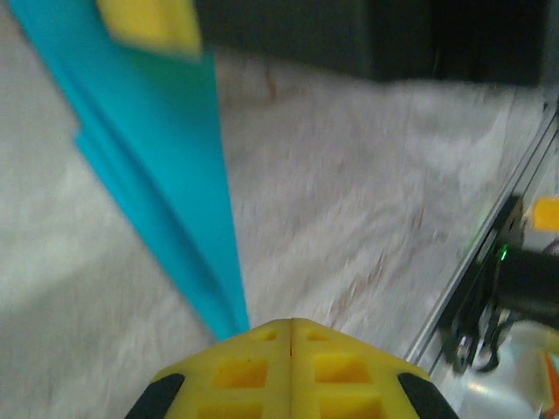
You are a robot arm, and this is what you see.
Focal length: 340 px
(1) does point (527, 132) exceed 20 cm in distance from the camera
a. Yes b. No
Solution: a
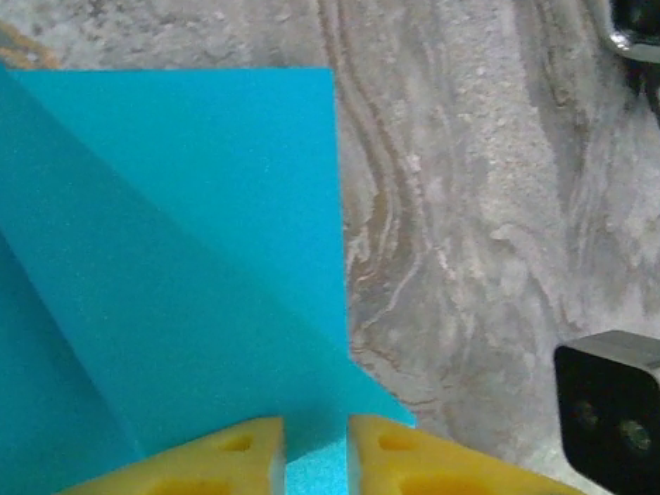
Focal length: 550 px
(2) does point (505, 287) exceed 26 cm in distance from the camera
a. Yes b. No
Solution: b
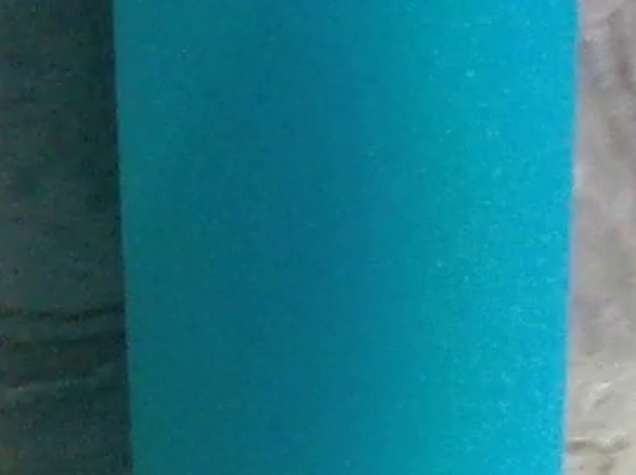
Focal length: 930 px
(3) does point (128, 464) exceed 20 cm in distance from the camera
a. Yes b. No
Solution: b
